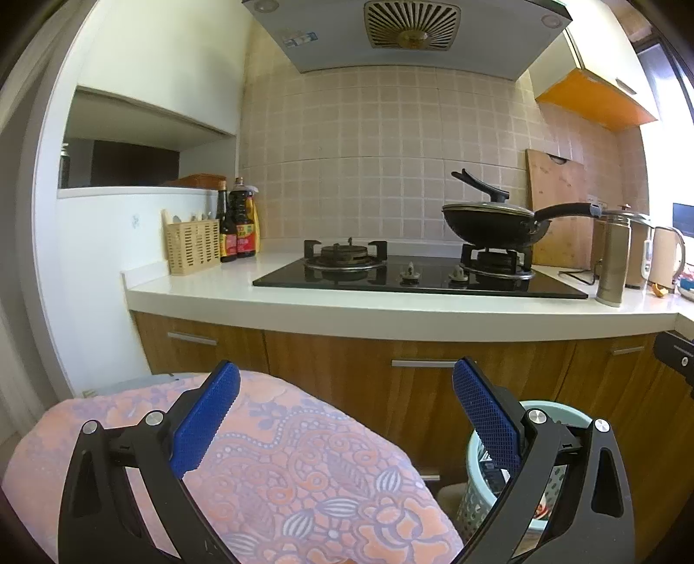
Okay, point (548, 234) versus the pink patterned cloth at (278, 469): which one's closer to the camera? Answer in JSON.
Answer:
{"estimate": "pink patterned cloth at (278, 469)"}
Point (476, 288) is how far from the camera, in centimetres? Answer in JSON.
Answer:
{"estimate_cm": 46.2}
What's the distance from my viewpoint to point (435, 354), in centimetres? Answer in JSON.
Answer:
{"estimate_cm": 40.7}
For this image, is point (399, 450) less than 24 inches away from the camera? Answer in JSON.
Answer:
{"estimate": true}
